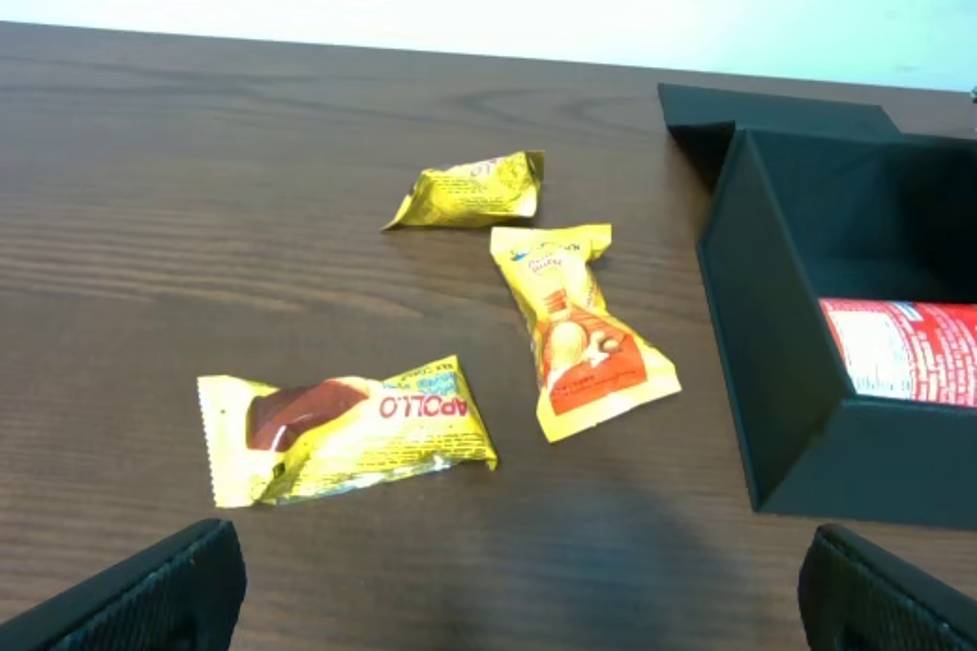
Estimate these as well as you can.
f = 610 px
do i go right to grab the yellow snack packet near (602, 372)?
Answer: Yes
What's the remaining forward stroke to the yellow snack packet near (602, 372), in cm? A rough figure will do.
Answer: 17 centimetres
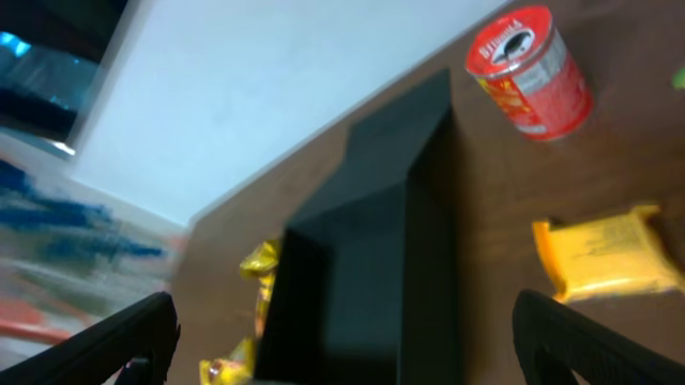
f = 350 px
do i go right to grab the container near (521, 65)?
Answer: Yes
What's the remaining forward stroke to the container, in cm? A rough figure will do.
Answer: 21 centimetres
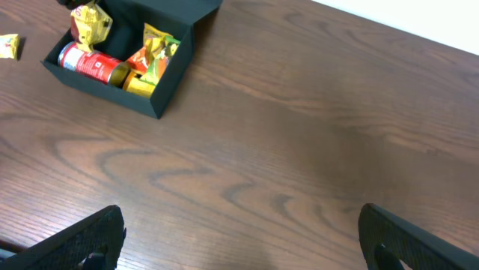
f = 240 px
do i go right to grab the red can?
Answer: No
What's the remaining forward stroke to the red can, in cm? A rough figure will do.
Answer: 36 centimetres
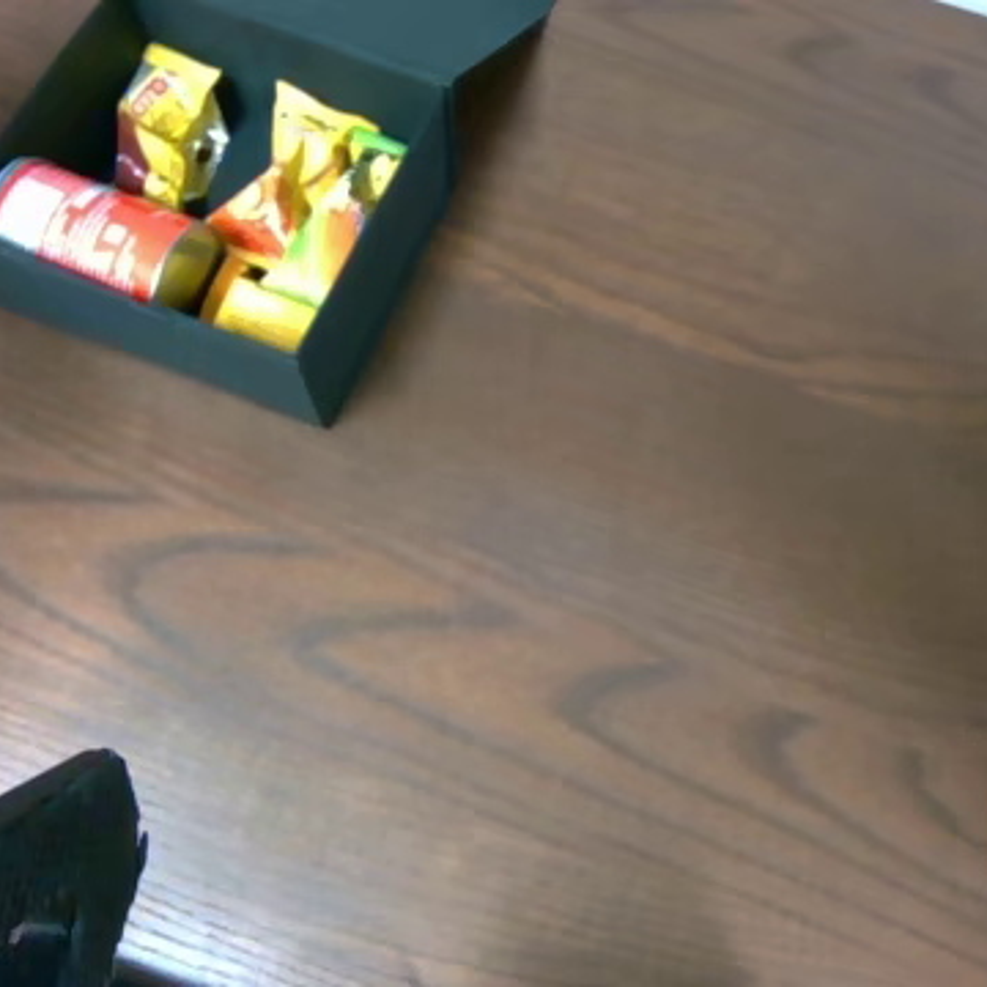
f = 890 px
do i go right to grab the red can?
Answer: No
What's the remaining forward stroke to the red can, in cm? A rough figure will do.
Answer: 37 centimetres
